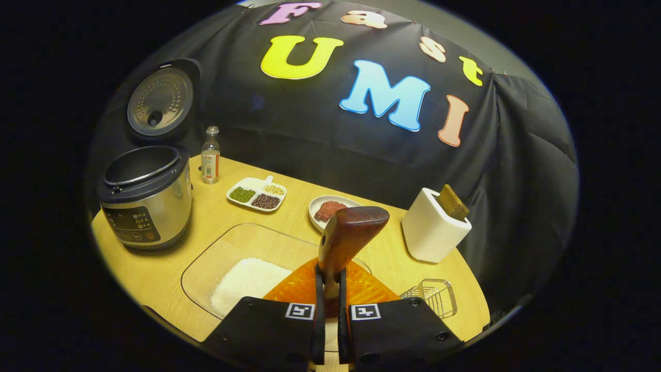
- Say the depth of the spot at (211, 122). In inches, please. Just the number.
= 21.4
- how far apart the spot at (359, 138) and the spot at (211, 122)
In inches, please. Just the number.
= 26.7
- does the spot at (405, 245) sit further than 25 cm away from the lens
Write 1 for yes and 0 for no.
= 1
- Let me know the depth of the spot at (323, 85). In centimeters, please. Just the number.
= 54.0
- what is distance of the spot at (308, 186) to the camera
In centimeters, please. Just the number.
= 61.8
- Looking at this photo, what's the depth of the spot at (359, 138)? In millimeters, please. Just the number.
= 646
